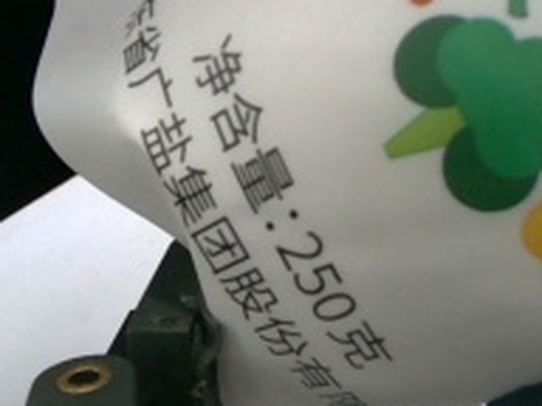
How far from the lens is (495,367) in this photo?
0.069 m

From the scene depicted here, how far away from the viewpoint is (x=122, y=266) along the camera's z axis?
304 millimetres

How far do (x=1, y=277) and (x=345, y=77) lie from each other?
0.314 meters

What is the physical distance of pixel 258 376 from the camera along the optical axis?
0.268ft

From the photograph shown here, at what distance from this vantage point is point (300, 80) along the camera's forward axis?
0.208ft

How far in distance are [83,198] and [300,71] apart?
344 millimetres

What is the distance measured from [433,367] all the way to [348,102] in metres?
0.033

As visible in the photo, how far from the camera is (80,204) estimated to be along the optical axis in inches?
15.00

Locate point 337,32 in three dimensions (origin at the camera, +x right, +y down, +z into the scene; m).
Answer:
(0.007, -0.017, 0.061)

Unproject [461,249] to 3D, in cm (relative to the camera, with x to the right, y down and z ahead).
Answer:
(2.0, 0.5, 6.3)

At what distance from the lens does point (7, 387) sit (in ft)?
0.819

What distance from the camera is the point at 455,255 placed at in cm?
6.3

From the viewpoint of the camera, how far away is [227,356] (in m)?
0.082

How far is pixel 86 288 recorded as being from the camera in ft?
0.969

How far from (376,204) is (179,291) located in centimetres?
3.5

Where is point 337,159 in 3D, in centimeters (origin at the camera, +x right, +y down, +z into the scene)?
(0.7, -0.4, 6.4)
